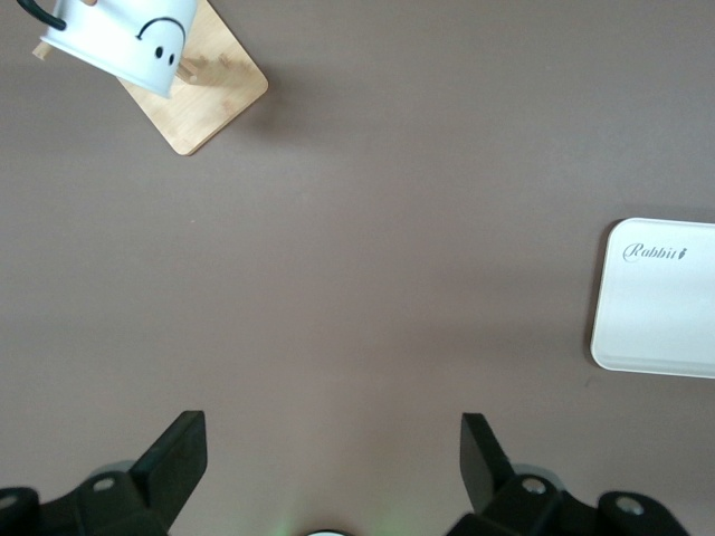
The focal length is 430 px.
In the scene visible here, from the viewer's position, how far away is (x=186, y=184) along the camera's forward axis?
61.3 centimetres

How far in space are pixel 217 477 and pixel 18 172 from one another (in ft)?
1.771

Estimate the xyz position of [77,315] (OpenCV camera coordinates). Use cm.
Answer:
(-42.5, 6.4, 64.4)

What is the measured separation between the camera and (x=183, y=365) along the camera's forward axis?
2.135 ft

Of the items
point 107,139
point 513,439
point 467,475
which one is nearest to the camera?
point 467,475

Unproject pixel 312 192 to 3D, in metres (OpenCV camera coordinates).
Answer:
(-0.069, -0.113, 0.610)

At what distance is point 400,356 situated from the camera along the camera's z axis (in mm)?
640

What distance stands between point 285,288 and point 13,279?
1.338 feet

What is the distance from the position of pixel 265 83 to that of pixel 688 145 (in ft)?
1.913

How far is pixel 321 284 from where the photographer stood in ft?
2.059

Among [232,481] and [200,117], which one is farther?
[232,481]

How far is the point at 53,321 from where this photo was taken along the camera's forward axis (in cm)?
64.7

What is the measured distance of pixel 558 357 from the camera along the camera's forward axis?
63.3 cm

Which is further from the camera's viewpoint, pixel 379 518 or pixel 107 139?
pixel 379 518

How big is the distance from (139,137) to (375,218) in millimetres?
352

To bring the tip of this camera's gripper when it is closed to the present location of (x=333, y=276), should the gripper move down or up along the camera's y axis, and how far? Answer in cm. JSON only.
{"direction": "up", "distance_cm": 5.7}

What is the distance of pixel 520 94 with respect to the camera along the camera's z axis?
0.583m

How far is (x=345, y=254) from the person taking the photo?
0.620 m

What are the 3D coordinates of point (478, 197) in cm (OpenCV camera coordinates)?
(16.4, -10.6, 60.4)

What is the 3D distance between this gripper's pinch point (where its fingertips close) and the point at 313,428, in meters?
0.529

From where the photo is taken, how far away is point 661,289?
2.002ft

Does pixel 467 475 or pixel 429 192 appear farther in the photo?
pixel 429 192

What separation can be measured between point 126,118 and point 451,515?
76.4 cm

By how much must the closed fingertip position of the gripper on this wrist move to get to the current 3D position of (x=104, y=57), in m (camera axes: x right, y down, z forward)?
(-0.187, -0.228, 0.165)

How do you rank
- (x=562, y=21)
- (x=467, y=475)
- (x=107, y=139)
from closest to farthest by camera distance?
1. (x=467, y=475)
2. (x=562, y=21)
3. (x=107, y=139)

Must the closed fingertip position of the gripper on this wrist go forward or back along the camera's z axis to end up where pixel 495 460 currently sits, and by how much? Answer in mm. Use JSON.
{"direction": "back", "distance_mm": 47}

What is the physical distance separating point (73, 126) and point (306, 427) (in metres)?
0.550
